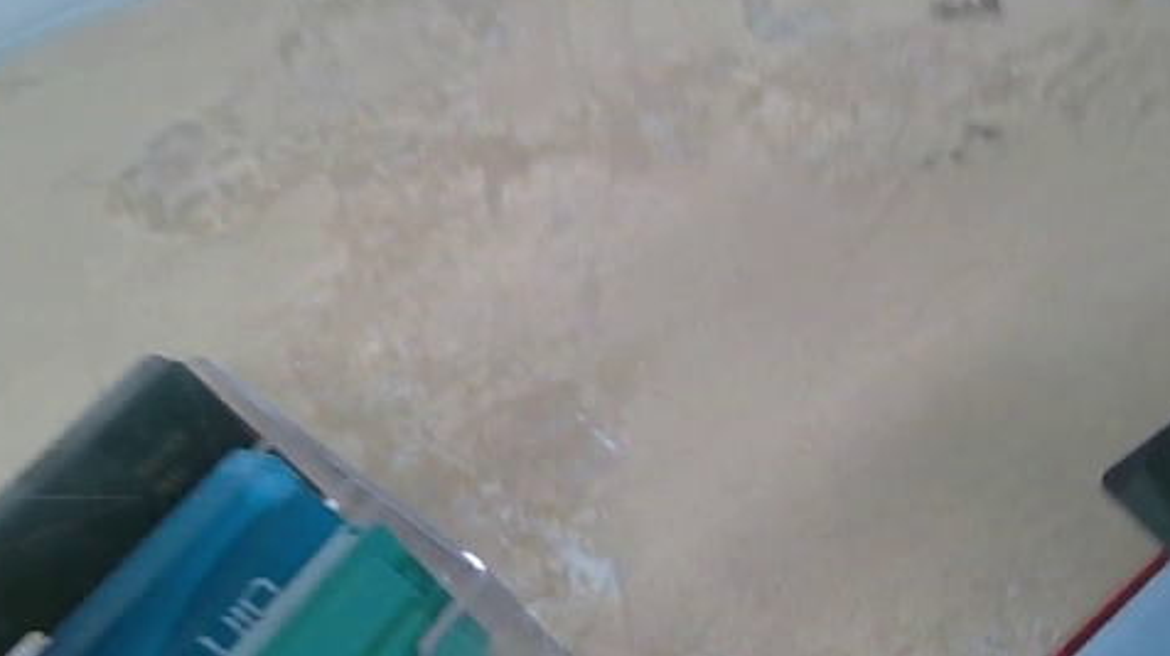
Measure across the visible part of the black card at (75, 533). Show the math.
Actual span ~ 3.2 cm
Opposite edges: (18, 474), (110, 570)
Span in the image = sqrt((110 - 18)**2 + (570 - 474)**2) = 133 px
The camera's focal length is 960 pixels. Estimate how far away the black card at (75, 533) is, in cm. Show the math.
Depth = focal length * actual span / span in the image = 960 * 3.2 / 133 = 23.1 cm
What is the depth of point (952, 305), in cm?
30.6
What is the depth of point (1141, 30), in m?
0.362
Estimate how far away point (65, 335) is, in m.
0.358
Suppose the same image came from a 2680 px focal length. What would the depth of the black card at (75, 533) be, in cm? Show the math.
Depth = focal length * actual span / span in the image = 2680 * 3.2 / 133 = 64.5 cm
